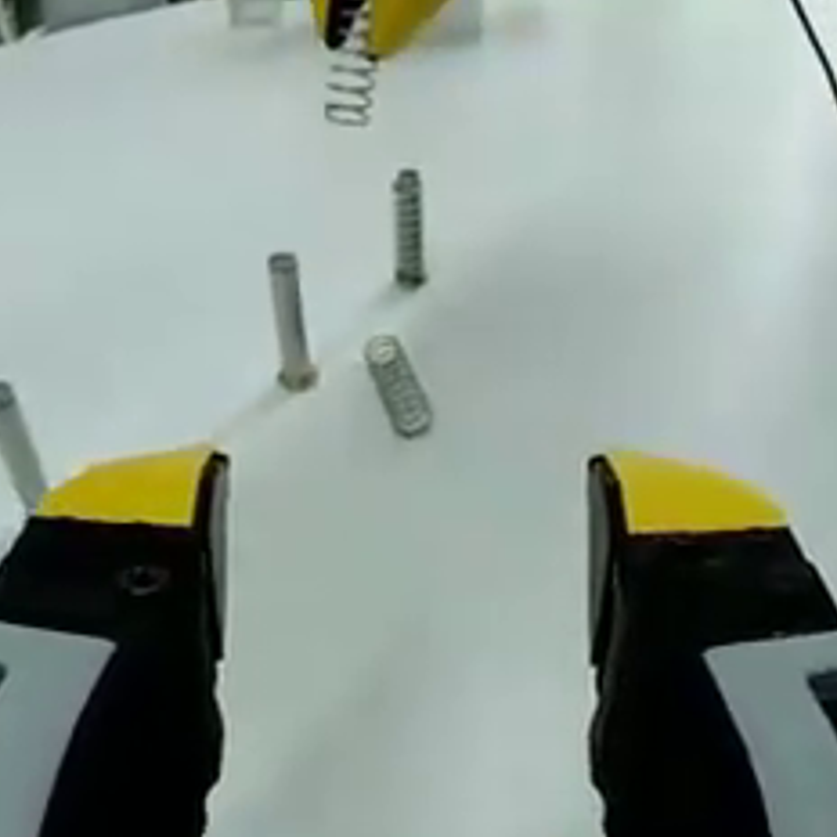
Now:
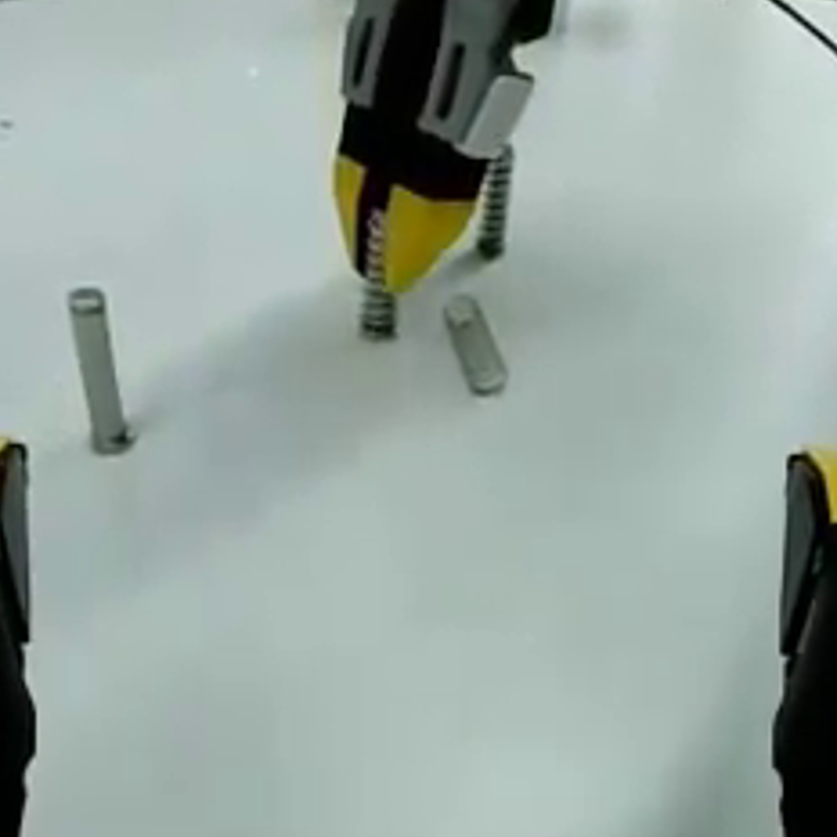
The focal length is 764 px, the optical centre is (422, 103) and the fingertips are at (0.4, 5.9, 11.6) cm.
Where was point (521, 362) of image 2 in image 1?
[447, 398]
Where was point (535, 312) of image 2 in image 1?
[461, 340]
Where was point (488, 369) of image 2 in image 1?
[413, 410]
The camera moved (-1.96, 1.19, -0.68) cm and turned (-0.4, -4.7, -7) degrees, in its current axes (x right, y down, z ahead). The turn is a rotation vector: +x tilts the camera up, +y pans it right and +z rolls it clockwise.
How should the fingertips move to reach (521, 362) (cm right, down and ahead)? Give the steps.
Same point in image 1: (447, 398)
Lens distortion: too large to triangulate
Depth ≈ 29.5 cm
Right of the camera ≈ 4.0 cm
Down from the camera ≈ 10.5 cm
Offset = (right, down, depth) - fingertips = (4.0, 10.5, 29.5) - (0.4, 5.9, 11.6) = (3.6, 4.6, 17.9) cm
Between the fingers? no
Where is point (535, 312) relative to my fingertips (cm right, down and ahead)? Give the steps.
Same point in image 1: (461, 340)
Lens distortion: too large to triangulate
Depth ≈ 33.4 cm
Right of the camera ≈ 5.1 cm
Down from the camera ≈ 9.4 cm
Offset = (right, down, depth) - fingertips = (5.1, 9.4, 33.4) - (0.4, 5.9, 11.6) = (4.7, 3.5, 21.8) cm
Between the fingers? no
